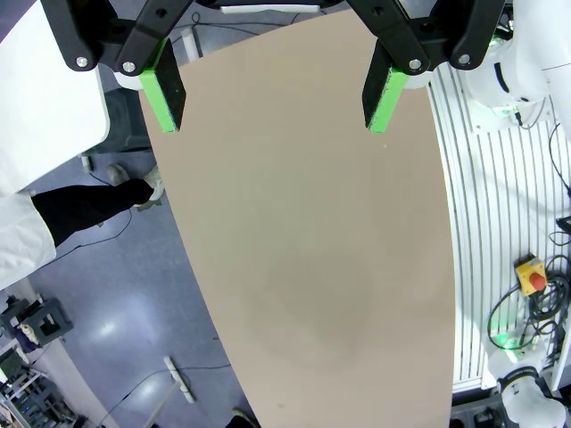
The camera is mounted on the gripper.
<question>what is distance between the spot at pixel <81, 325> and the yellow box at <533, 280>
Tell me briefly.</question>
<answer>approx 318.3 centimeters</answer>
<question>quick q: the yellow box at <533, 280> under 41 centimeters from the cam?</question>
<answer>No.</answer>
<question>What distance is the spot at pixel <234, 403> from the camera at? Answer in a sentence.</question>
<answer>It's 217.1 centimeters away.</answer>
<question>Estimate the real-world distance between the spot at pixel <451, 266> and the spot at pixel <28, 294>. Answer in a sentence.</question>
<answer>I get 376.8 centimeters.</answer>
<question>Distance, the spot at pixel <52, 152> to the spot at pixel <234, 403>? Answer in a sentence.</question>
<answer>It's about 220.5 centimeters.</answer>
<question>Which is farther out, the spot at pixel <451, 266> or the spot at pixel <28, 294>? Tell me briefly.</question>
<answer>Probably the spot at pixel <28, 294>.</answer>
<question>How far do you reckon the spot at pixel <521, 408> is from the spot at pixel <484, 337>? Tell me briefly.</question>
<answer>About 26.9 centimeters.</answer>
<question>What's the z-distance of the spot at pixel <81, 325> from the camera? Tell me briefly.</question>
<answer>240.8 centimeters.</answer>
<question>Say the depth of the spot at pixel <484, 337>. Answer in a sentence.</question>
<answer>The camera is 77.4 centimeters from the spot at pixel <484, 337>.</answer>
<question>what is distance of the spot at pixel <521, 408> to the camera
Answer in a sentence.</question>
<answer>It's about 53.6 centimeters away.</answer>
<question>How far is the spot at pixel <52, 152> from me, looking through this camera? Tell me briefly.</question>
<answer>80.5 centimeters or so.</answer>
